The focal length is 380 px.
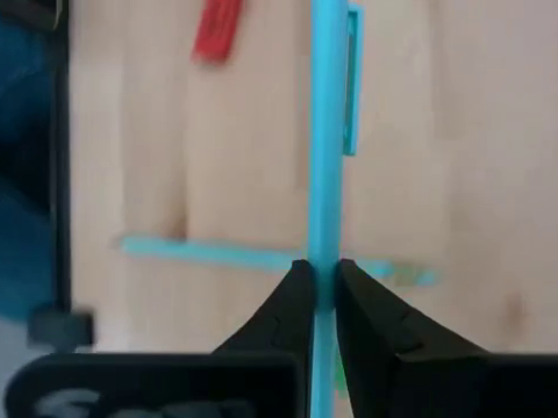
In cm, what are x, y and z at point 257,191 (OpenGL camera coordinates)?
(-1.2, 1.0, -20.9)

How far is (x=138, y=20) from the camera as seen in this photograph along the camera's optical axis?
24.1 cm

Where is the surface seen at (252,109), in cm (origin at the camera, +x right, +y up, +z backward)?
(-1.5, 5.6, -21.1)

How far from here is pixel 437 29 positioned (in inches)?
7.00

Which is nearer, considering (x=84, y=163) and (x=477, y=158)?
(x=477, y=158)

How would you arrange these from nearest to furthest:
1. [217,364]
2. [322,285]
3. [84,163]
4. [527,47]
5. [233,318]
[217,364]
[322,285]
[527,47]
[233,318]
[84,163]

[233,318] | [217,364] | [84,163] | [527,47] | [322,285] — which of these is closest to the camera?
[217,364]

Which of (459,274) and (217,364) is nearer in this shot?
(217,364)

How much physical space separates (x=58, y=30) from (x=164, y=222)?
0.493 feet

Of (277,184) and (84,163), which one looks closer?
(277,184)

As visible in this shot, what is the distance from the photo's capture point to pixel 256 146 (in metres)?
0.210

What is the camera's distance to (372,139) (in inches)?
7.39

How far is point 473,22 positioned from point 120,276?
24.3cm

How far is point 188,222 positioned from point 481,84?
0.170m

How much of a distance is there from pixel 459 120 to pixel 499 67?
1.11 inches

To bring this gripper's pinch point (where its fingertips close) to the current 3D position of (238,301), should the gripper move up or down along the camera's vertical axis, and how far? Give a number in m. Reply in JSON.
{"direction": "down", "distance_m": 0.033}

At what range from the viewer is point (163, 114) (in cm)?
23.3

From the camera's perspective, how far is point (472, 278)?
170mm

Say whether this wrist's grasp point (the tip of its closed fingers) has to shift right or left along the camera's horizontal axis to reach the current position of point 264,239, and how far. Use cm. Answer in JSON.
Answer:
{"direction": "left", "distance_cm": 2.0}

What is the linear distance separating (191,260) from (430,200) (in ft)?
0.448

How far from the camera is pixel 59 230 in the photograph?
26.2cm

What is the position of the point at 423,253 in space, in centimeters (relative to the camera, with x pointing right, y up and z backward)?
(6.9, -2.1, -17.8)

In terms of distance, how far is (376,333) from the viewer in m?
0.065

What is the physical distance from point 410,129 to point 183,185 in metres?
0.132

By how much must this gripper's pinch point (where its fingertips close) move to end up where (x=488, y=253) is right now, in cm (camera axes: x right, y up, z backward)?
(8.3, -0.2, -5.9)

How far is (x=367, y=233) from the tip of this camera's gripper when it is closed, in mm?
85

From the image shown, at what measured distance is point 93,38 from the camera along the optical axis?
254 mm
